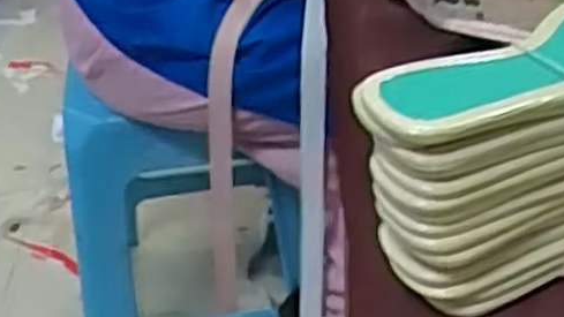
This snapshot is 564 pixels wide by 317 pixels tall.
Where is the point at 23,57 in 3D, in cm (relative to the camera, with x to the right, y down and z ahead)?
(-55.9, -22.0, 199.0)

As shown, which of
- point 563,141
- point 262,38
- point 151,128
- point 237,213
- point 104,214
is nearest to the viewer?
point 563,141

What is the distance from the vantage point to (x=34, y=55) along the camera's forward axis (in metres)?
2.01

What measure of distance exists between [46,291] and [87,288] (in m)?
0.30

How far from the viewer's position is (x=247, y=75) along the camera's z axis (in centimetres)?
94.6

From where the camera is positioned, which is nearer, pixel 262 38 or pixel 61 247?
pixel 262 38

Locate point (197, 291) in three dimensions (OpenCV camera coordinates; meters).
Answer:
(-0.138, 0.218, 1.508)

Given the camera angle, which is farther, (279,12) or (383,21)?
(279,12)

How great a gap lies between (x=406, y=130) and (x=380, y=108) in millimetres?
17

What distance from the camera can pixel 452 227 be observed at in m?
0.42

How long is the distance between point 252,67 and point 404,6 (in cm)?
25.5

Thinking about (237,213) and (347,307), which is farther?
(237,213)

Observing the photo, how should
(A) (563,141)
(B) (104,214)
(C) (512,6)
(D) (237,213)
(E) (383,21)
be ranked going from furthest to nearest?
(D) (237,213) → (B) (104,214) → (E) (383,21) → (C) (512,6) → (A) (563,141)

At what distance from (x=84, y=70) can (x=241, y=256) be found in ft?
2.08

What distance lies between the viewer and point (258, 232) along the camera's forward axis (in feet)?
5.05

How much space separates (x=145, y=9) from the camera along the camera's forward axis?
959 millimetres

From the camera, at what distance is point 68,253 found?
5.197 feet

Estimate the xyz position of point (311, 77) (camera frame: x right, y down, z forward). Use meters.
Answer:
(0.031, -0.083, 0.930)

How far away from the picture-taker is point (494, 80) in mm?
439

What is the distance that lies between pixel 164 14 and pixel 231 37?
0.268 feet

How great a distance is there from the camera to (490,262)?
0.44m

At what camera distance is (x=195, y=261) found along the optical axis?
1503 millimetres

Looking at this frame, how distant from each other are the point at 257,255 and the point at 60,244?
0.35 m
